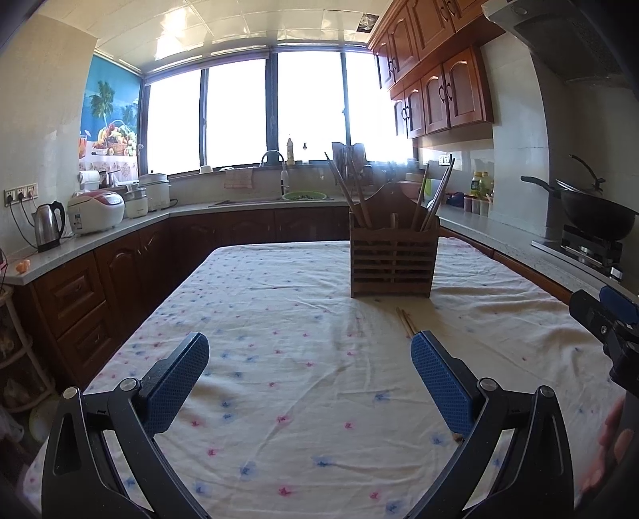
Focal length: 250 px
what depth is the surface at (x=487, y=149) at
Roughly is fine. 3ft
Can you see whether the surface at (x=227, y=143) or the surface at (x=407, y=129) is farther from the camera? The surface at (x=227, y=143)
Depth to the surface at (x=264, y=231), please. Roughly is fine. 5ft
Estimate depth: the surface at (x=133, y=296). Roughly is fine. 3ft
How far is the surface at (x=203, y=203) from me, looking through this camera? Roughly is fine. 6ft
